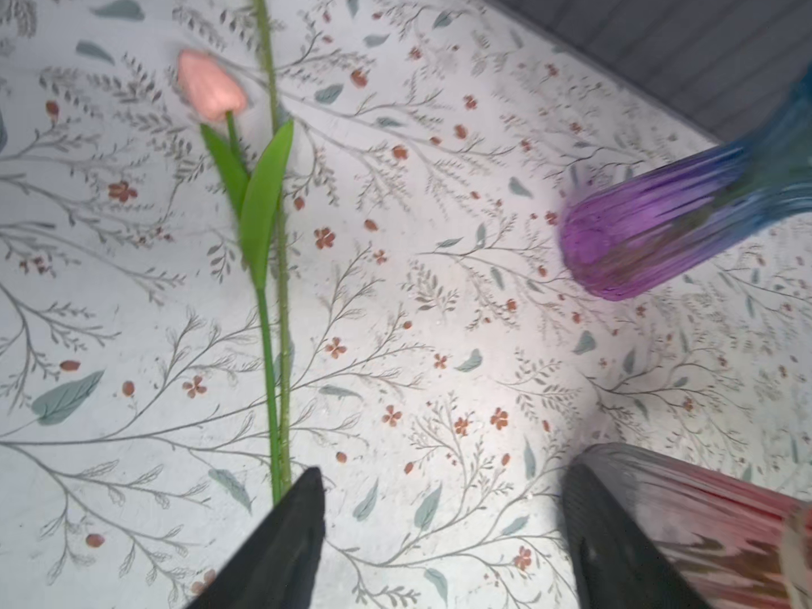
**How much left-right adjustment before the fingers are lined up with the tulip in centimeters? Round it.**
Left 15 cm

**Identify whether the purple-blue vase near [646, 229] is left or right of the gripper in the image.**
Right

**How far ahead, along the approach direction, is the tulip from the gripper fingers in centimeters? Round it.**
22 cm

